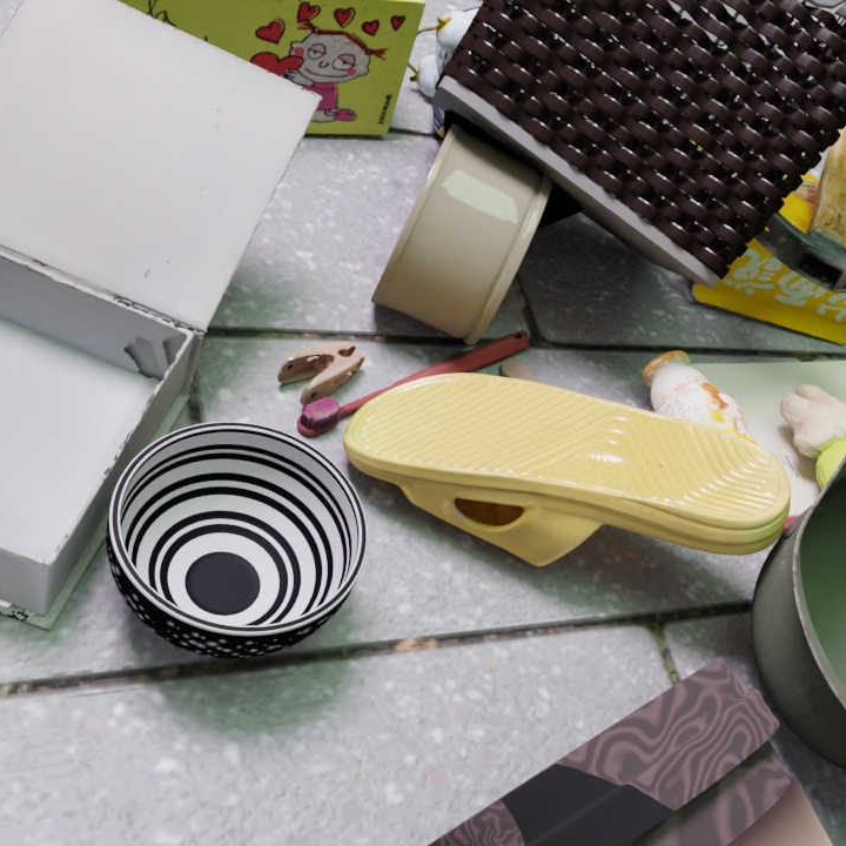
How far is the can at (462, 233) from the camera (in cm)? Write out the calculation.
Edges: (504, 152), (424, 324)
Actual span ≈ 12.5 cm
Apparent span = √((504 − 424)² + (324 − 152)²) = 190 px
Focal length ≈ 1080 px
Distance = focal length × actual span ÷ apparent span = 1080 × 12.5 ÷ 190 = 71.1 cm
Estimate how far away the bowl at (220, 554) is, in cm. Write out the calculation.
Edges: (107, 540), (366, 540)
Actual span ≈ 12.9 cm
Apparent span = 366 − 107 = 259 px
Distance = focal length × actual span ÷ apparent span = 1080 × 12.9 ÷ 259 = 53.8 cm
